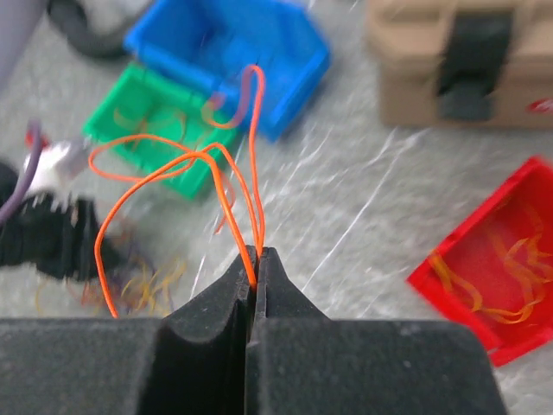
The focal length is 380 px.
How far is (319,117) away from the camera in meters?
0.536

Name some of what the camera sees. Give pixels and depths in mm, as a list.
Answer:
- green plastic bin (151, 91): 550 mm

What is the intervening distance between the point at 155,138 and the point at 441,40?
414 mm

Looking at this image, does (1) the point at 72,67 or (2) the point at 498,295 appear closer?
(2) the point at 498,295

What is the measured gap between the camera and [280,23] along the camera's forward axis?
0.508 m

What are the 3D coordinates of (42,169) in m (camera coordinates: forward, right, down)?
(0.391, -0.248, -0.041)

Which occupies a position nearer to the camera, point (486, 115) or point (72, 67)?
point (486, 115)

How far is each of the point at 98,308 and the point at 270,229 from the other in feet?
0.867

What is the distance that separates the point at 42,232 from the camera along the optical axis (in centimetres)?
39.3

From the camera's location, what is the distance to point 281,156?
528mm

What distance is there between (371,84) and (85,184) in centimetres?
46.0

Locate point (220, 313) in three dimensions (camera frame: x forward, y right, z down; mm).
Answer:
(81, -12, 23)

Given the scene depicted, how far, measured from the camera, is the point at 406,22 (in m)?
0.323

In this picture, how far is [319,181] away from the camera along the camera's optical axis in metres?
0.505

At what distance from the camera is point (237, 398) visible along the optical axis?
63 mm

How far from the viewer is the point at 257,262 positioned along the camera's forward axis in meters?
0.122

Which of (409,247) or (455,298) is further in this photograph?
(409,247)

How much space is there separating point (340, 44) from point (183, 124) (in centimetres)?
26.9
